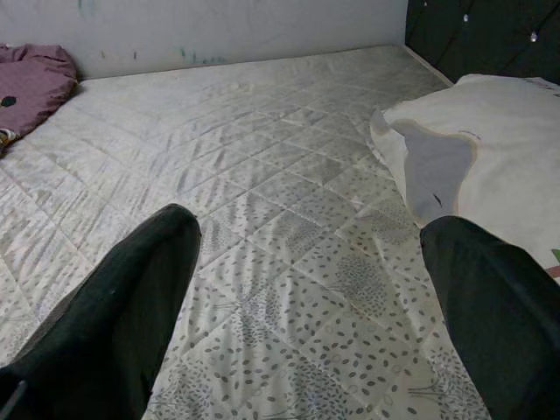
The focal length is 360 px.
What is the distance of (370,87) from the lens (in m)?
1.040

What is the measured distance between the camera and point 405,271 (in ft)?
1.670

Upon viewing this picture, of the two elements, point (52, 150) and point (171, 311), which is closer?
point (171, 311)

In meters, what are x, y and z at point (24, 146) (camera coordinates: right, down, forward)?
(-0.697, -0.167, 0.965)

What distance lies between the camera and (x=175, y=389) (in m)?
0.398

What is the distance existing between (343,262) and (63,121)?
0.992 meters

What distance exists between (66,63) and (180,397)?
1.355m

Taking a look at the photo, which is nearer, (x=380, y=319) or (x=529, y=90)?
(x=380, y=319)

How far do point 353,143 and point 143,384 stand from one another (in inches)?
30.31

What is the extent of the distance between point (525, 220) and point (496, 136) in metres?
0.140

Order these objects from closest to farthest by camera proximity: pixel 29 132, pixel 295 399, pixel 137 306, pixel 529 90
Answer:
pixel 137 306, pixel 295 399, pixel 529 90, pixel 29 132

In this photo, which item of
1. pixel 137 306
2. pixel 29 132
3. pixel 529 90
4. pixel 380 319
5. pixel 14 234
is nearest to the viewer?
pixel 137 306

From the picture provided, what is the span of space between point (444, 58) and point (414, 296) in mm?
834

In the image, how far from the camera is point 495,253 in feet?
0.249

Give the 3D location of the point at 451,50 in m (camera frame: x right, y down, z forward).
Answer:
(0.472, -0.437, 0.986)

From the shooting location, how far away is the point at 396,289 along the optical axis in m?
0.487

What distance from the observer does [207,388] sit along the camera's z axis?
1.298 ft

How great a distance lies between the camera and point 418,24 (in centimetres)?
116.8

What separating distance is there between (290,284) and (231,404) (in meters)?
0.170

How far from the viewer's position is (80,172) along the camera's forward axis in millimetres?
809

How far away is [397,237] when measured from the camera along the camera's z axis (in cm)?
56.3

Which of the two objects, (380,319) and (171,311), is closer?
(171,311)

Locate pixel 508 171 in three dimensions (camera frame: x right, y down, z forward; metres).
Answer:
(0.265, -0.042, 0.414)
